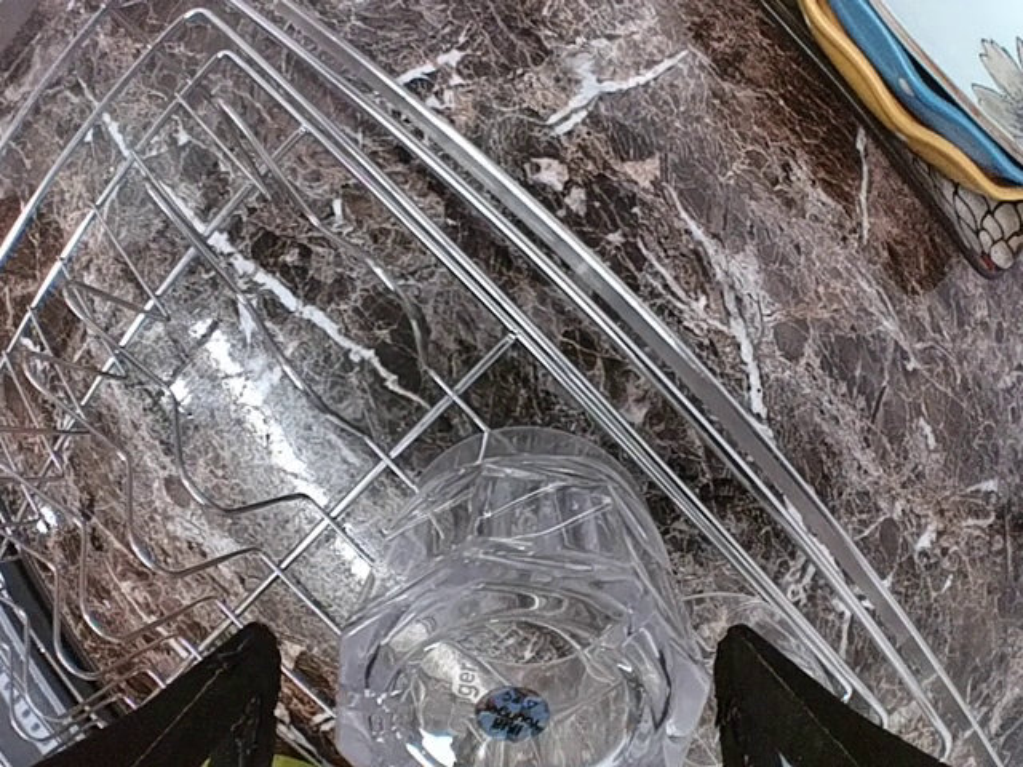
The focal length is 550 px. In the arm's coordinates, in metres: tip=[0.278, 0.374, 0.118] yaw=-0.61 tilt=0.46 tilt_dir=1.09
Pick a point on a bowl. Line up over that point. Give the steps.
Bowl: at (839, 48)
Going straight down, the gripper lands at: (498, 662)
Gap right in the image ≈ 0.124 m
Gap up in the image ≈ 0.174 m
Image right, in the arm's axes = (cos(yaw), sin(yaw)) = (cos(-0.61), sin(-0.61)) = (0.820, -0.573)
Image up, in the arm's axes = (-sin(yaw), cos(yaw)) = (0.573, 0.820)
Move = gap right * image right + gap up * image up = 0.124 * (0.820, -0.573) + 0.174 * (0.573, 0.820) = (0.201, 0.072) m
New position = tip + move = (0.278, 0.374) + (0.201, 0.072) = (0.479, 0.446) m
Length of the move = sqrt(0.201^2 + 0.072^2) = 0.214 m
Lined up already (within 0.02 m)? 0.214 >= 0.02, so no
